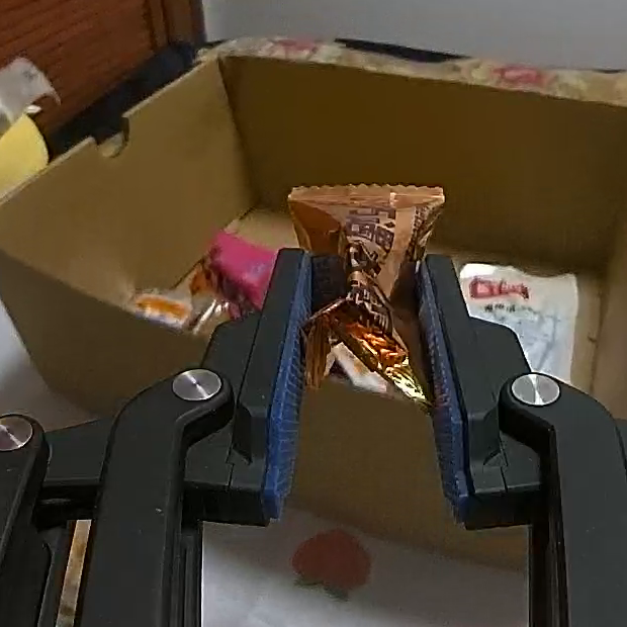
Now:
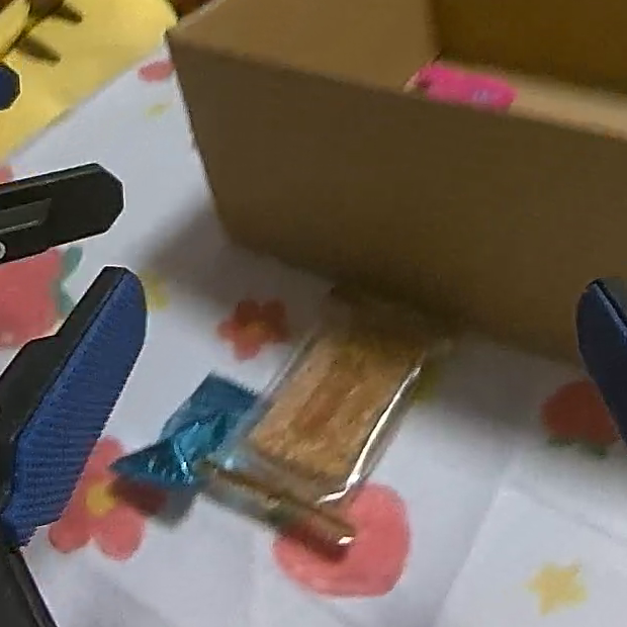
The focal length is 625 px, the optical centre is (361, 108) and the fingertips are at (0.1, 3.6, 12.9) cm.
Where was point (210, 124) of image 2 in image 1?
[13, 301]
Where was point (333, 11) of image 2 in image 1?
[133, 182]
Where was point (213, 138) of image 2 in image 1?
[17, 311]
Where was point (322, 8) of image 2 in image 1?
[121, 180]
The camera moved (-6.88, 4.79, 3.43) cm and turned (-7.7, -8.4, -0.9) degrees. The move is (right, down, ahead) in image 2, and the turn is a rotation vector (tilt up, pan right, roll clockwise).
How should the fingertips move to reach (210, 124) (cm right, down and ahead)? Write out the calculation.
Match in image 1: (13, 301)
Lens distortion: too large to triangulate
Depth: about 26.3 cm
Right of the camera = (x - centre x) * depth / focal length = (210 - 361) * 26.3 / 625 = -6.4 cm
Down from the camera = (y - centre y) * depth / focal length = (124 - 108) * 26.3 / 625 = 0.7 cm
From the fingertips = (right, down, depth) - fingertips = (-6.4, 0.7, 26.3) - (0.1, 3.6, 12.9) = (-6.5, -2.9, 13.4) cm
Between the fingers? no
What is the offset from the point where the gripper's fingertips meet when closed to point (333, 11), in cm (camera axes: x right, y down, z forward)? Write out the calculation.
Match in image 1: (133, 182)
Lens distortion: too large to triangulate
Depth: about 34.6 cm
Right of the camera = (x - centre x) * depth / focal length = (333 - 361) * 34.6 / 625 = -1.6 cm
Down from the camera = (y - centre y) * depth / focal length = (11 - 108) * 34.6 / 625 = -5.4 cm
From the fingertips = (right, down, depth) - fingertips = (-1.6, -5.4, 34.6) - (0.1, 3.6, 12.9) = (-1.7, -9.0, 21.7) cm
Between the fingers? no
